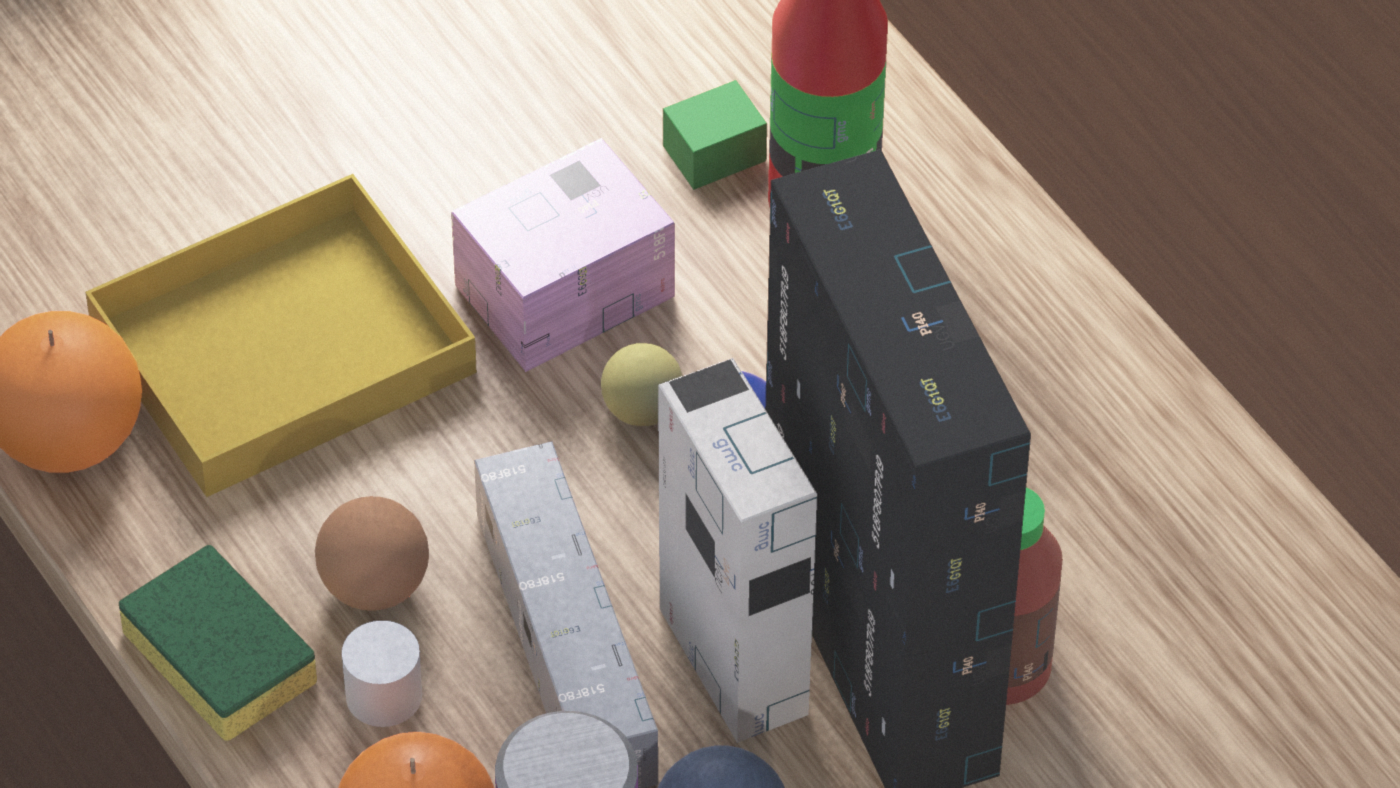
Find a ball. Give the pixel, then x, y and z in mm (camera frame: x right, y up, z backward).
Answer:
(637, 382), at (-32, 6, -2512)

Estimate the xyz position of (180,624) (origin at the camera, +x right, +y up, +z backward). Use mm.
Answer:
(-257, -114, -2431)

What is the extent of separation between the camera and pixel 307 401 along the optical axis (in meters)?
2.549

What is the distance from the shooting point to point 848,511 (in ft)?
7.612

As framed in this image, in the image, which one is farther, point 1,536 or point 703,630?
point 1,536

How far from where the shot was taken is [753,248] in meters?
2.619

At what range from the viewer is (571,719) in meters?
2.281

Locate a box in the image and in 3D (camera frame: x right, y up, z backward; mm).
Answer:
(563, 254), at (-70, 72, -2536)

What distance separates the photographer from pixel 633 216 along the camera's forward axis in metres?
2.552

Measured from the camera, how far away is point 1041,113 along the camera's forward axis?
3933mm

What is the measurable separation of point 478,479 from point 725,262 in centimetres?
22.0

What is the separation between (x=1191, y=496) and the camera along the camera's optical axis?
2.517m

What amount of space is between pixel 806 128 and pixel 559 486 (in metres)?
0.243

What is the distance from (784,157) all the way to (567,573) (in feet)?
0.944

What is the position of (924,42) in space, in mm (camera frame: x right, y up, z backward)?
(182, 285, -3981)

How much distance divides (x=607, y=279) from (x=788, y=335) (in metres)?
0.234

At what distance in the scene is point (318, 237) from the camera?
2.618 meters

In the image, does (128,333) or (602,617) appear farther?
(128,333)

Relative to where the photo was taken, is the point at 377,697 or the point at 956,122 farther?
the point at 956,122
